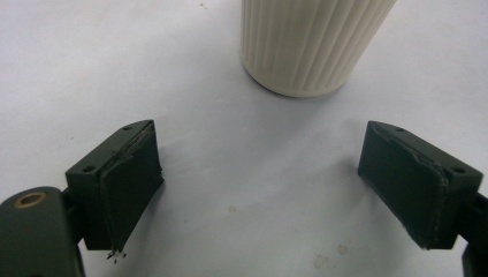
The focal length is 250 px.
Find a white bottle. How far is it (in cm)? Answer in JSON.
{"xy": [305, 38], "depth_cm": 8.8}
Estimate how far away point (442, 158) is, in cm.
6.5
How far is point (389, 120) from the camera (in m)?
0.116
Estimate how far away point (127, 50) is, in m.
0.128
